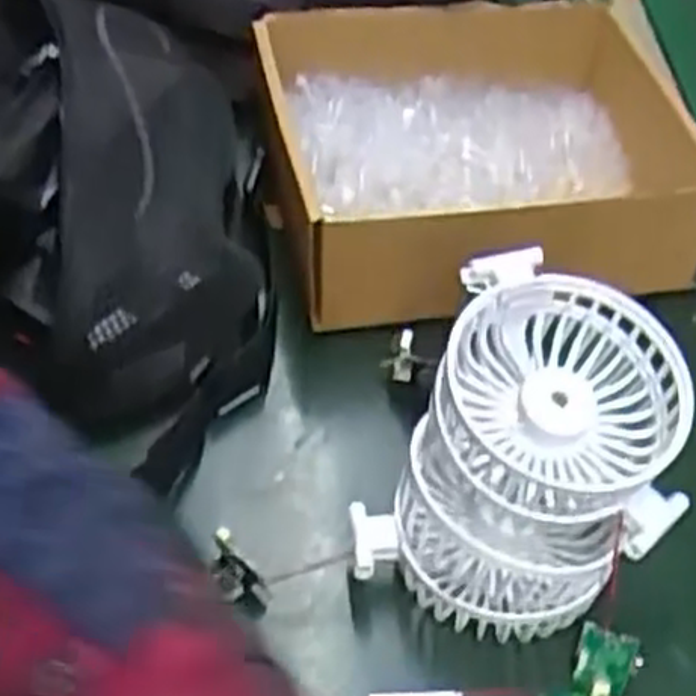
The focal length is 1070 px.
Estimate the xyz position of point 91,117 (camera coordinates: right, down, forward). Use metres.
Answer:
(-0.116, -0.105, 0.503)

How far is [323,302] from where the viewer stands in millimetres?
503

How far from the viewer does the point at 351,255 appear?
48.1 cm

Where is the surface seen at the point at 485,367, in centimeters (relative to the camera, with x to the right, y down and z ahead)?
(5.3, 0.8, 40.3)

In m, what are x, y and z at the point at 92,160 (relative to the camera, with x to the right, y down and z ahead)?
(-0.114, -0.084, 0.494)

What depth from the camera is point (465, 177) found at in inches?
22.65

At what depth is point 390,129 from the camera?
0.569 meters

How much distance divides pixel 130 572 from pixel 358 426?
0.247 metres

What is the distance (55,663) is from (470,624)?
208 mm

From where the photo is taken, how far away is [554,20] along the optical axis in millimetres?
596

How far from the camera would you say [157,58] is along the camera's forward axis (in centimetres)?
57.3

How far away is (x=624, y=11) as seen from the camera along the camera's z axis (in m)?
0.733

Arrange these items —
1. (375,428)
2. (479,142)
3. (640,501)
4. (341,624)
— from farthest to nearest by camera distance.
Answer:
1. (479,142)
2. (375,428)
3. (341,624)
4. (640,501)

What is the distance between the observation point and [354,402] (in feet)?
1.663

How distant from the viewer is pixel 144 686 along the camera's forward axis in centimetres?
23.3

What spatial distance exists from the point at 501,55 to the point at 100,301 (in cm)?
27.4

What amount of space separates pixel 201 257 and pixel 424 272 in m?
0.105

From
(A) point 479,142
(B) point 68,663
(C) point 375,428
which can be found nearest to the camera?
(B) point 68,663

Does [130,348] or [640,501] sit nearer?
[640,501]

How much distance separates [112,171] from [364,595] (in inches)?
8.74

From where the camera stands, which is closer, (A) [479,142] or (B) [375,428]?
(B) [375,428]

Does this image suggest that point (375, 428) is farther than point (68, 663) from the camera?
Yes

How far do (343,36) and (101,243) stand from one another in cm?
19.5
